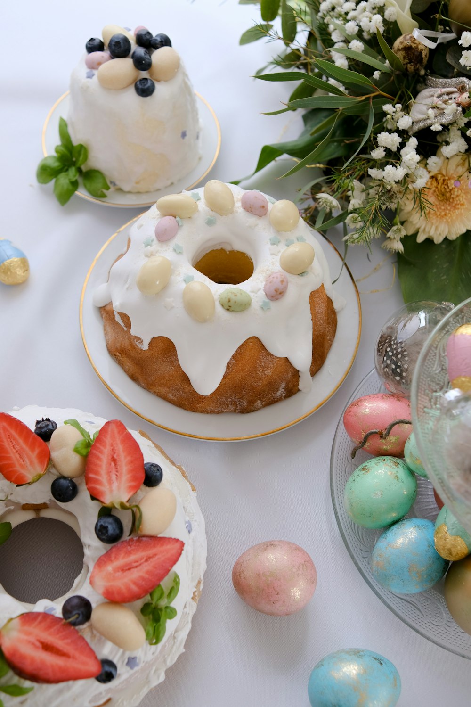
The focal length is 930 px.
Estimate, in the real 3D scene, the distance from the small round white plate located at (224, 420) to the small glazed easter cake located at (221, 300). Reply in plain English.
It's about 91 millimetres.

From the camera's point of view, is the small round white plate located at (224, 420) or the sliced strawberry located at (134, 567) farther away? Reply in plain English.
Looks like the small round white plate.

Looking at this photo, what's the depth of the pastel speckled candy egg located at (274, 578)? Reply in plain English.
Looks like 577 millimetres.

